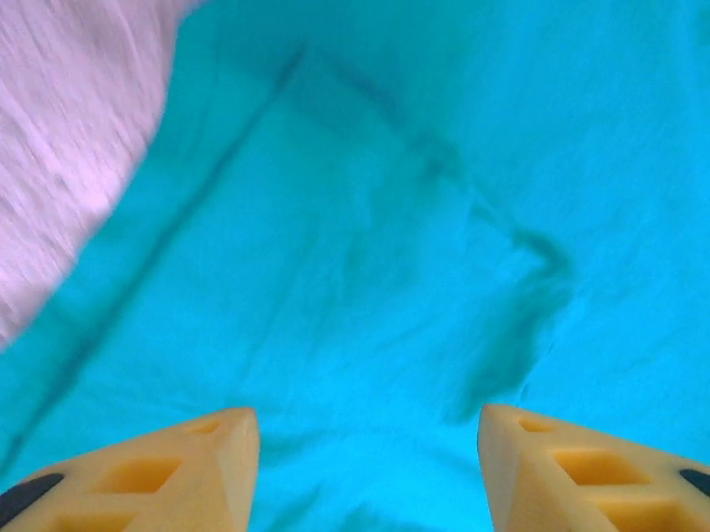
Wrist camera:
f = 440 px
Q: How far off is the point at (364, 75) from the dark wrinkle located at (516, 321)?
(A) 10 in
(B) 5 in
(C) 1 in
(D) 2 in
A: (B) 5 in
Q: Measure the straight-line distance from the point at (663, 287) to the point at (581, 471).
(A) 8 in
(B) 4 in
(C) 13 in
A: (A) 8 in
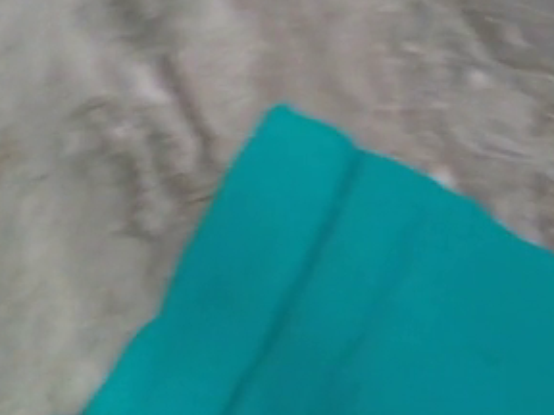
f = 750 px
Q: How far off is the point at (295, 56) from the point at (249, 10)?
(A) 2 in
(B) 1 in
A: (A) 2 in
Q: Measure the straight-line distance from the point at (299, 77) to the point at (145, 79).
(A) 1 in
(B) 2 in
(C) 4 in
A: (C) 4 in
